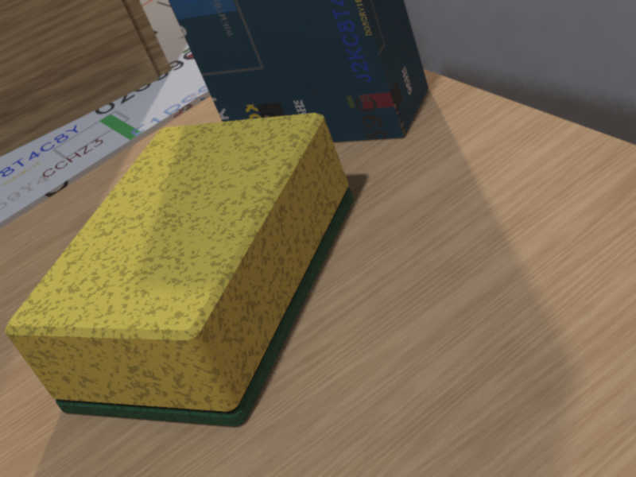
Please estimate the real-world length of the sponge at (188, 273), taking its longest visible dimension.
A: 13 cm
B: 7 cm
A
I'd like the distance from the camera to the sponge at (188, 273).
A: 28 cm
B: 17 cm
A
